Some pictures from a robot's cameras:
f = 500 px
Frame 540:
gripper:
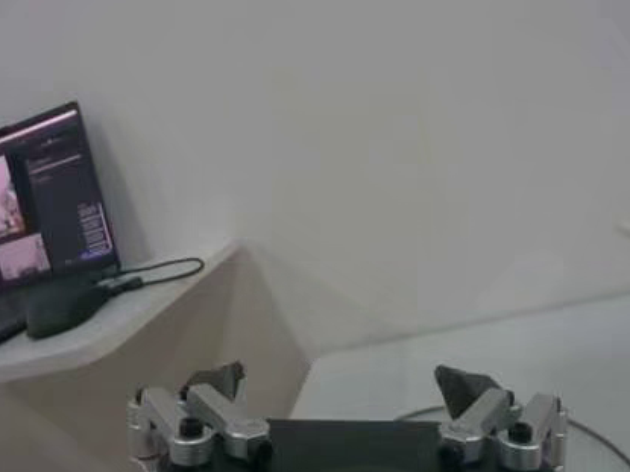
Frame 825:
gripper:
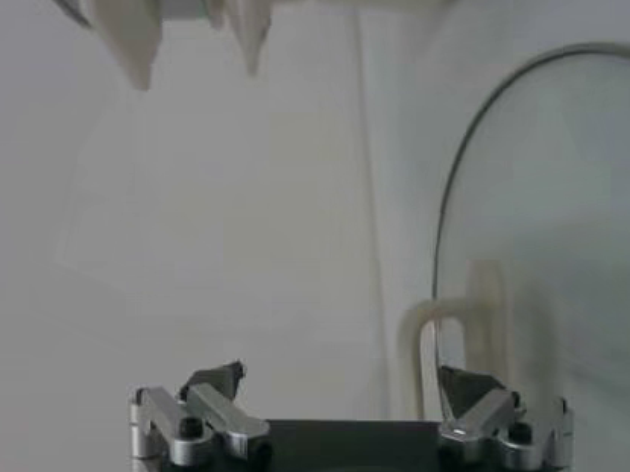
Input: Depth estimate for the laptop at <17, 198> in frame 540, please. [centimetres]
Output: 77cm.
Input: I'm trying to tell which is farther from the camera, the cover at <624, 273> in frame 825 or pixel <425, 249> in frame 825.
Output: Pixel <425, 249> in frame 825.
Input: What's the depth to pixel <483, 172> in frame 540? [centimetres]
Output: 65cm.
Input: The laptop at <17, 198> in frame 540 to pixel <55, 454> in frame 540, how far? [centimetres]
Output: 50cm.
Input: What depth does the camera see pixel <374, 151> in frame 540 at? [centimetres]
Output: 67cm.
